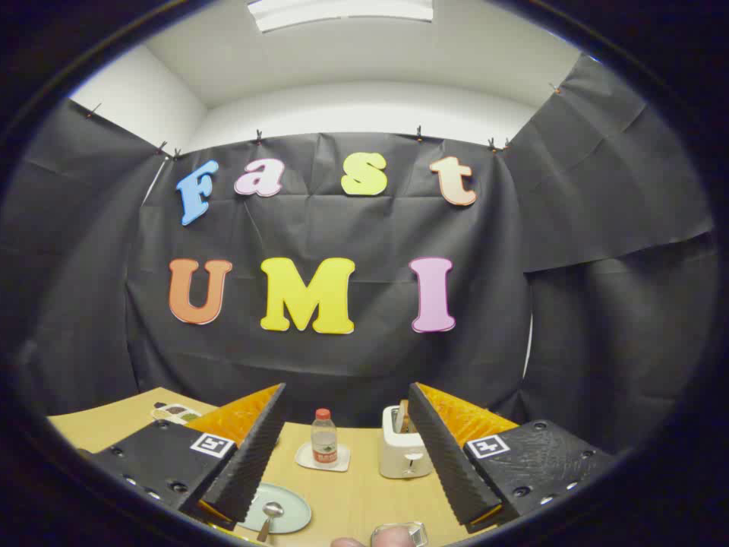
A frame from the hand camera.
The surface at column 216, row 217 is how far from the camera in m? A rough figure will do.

0.89 m or so.

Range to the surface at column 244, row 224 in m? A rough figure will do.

0.89 m or so.

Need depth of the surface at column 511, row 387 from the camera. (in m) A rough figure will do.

Depth: 0.72 m.

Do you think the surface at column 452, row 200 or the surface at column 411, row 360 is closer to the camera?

The surface at column 411, row 360 is closer to the camera.

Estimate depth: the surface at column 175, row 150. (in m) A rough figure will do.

Maybe 0.95 m.

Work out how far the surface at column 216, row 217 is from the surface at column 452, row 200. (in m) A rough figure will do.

Around 1.00 m.

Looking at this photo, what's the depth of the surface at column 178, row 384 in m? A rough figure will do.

0.70 m.

